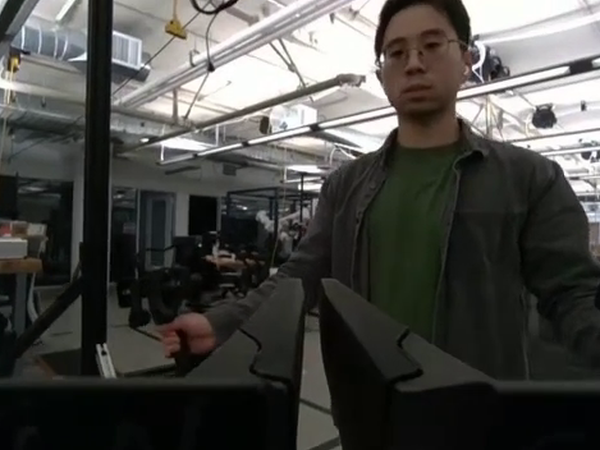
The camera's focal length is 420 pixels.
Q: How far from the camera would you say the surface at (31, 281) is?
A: 219 centimeters
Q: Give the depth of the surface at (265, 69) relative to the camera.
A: 432 centimeters
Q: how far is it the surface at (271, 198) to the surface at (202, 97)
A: 157 centimeters
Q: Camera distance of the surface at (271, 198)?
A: 561 centimeters
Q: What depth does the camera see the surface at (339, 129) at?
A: 530 centimeters
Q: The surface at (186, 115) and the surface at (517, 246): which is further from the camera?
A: the surface at (186, 115)
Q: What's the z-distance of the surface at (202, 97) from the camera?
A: 490 centimeters
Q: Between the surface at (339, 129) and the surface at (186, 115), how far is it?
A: 196 centimeters
